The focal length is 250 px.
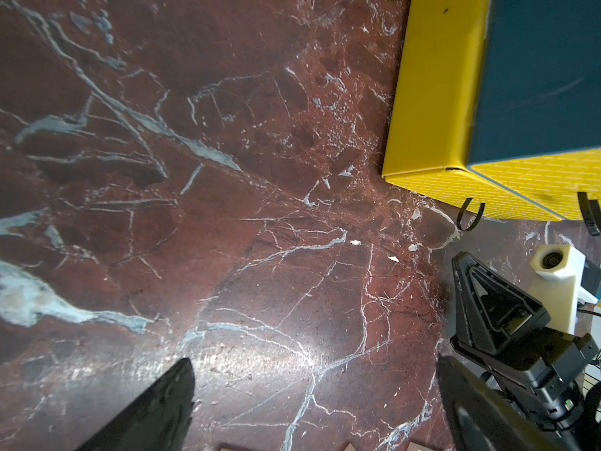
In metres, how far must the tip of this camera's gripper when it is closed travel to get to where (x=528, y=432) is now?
0.062

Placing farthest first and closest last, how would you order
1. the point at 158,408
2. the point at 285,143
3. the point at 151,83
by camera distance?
the point at 285,143 > the point at 151,83 > the point at 158,408

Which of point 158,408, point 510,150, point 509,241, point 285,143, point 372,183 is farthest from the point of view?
point 509,241

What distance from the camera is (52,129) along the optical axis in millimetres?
132

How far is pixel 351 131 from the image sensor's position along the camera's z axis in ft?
0.683

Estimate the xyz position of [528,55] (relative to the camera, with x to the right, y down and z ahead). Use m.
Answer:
(0.122, -0.085, 0.126)

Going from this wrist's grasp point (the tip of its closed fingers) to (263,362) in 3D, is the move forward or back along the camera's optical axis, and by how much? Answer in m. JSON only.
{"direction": "forward", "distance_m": 0.092}

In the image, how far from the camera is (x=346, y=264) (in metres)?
0.215

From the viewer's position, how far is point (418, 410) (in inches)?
10.57

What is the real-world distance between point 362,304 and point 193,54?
214 mm

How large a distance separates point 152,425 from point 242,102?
0.527ft

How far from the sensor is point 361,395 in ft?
0.758

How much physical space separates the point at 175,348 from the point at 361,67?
0.785 feet

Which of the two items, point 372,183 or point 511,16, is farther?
point 372,183

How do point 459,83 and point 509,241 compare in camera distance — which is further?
point 509,241

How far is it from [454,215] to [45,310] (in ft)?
1.113

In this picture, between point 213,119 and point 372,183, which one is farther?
point 372,183

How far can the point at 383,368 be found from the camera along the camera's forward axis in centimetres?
24.2

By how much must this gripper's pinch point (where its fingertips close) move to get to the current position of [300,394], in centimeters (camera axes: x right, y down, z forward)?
(-0.6, 7.7, 10.8)

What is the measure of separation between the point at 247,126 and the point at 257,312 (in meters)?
0.121

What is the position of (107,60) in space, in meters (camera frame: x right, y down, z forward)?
(-0.101, -0.081, 0.139)

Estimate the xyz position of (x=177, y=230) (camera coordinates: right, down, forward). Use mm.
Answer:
(-74, 3, 158)

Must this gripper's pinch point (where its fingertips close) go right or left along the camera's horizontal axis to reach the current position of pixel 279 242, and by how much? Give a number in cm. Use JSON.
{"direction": "left", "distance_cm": 2.1}

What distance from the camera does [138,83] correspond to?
145mm

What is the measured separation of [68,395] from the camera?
0.141m

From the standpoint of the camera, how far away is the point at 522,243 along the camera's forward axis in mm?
352

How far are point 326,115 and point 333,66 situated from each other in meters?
0.037
